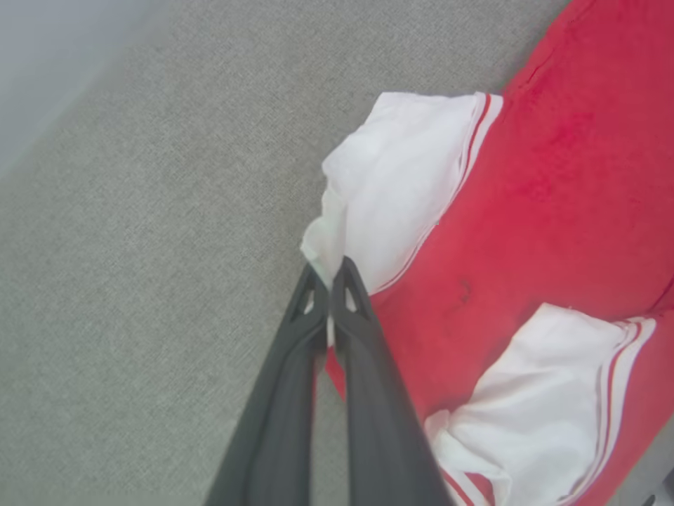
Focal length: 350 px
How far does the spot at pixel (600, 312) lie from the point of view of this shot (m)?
0.205 m.
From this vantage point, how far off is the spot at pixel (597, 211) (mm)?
212 mm.
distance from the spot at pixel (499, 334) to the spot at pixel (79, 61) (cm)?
52.3 cm.
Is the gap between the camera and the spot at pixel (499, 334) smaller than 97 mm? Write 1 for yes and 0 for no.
0
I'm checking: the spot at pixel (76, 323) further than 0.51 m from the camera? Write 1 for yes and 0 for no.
0
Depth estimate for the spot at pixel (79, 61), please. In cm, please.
39.2 cm.
